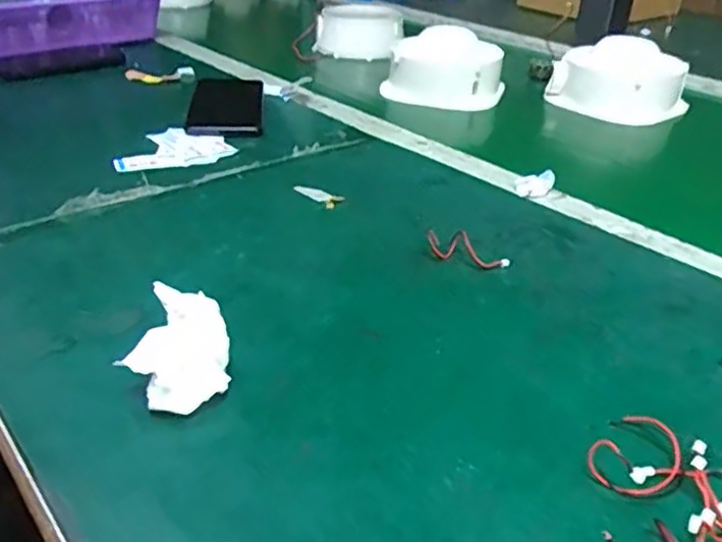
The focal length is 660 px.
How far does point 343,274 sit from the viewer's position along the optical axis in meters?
0.427

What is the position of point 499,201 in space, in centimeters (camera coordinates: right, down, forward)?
(10.9, -5.5, 52.9)

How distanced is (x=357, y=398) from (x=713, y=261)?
0.941ft

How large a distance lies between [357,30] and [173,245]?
59.4 cm

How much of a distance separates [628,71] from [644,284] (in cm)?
39.4

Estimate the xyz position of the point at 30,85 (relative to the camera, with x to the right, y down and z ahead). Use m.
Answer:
(-0.390, -0.219, 0.767)

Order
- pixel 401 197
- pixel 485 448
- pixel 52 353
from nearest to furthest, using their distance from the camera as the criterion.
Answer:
pixel 485 448
pixel 52 353
pixel 401 197

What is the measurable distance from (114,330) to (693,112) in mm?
693

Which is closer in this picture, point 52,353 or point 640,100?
point 52,353

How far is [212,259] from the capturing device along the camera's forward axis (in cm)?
43.1

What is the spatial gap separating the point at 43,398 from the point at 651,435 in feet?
0.950

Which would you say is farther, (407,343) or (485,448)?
(407,343)

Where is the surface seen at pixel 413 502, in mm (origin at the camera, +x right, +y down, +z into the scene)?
(22, 97, 278)

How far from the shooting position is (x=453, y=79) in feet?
2.482

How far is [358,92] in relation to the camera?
94.9 cm

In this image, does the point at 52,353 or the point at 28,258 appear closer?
the point at 52,353

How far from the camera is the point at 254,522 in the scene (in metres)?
0.265

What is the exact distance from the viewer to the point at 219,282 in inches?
15.95

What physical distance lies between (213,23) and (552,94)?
736 mm

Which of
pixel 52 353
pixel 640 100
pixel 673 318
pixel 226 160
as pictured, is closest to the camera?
pixel 52 353

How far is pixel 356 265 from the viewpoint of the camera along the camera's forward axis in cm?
44.1

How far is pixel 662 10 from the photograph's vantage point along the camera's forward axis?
1.100m

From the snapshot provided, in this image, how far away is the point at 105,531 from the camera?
0.850 feet
